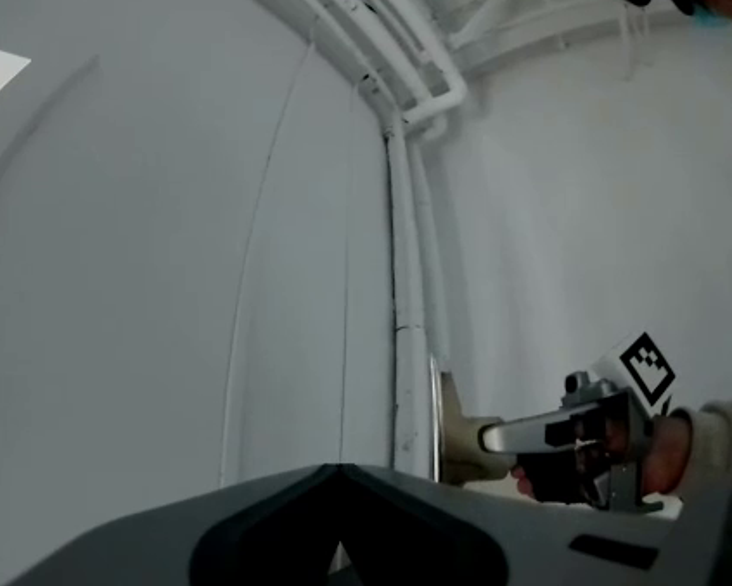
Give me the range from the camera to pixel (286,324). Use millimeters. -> Roughly 503 millimeters from the viewpoint.
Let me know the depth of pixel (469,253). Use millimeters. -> Estimated at 1288 millimeters.
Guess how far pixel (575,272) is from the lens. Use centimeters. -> 97.9 centimeters, roughly.
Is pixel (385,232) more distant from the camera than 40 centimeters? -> yes
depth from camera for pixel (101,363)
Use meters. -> Pixel (101,363) sits about 0.224 meters away.
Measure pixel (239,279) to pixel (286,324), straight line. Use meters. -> Straight line: 0.128 meters.
